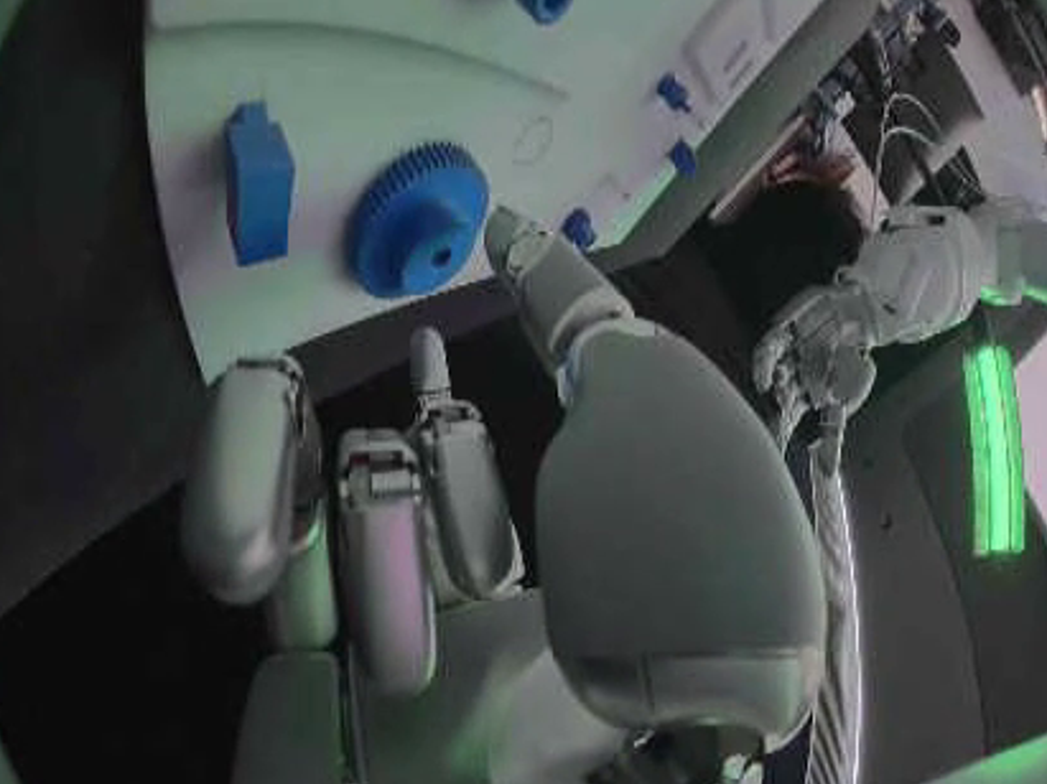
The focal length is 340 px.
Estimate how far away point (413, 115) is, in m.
0.092
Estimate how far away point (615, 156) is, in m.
0.203
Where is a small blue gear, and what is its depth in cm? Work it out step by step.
Position in the image: (416, 225)
Edge pixels: (360, 280), (476, 165)
Size in pixels = √((476 - 360)² + (280 - 165)²) = 163 px
Physical size ≈ 5.5 cm
Distance from the camera = focal length × physical size / size in pixels = 340 × 5.5 / 163 = 11.5 cm
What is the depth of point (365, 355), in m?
0.190
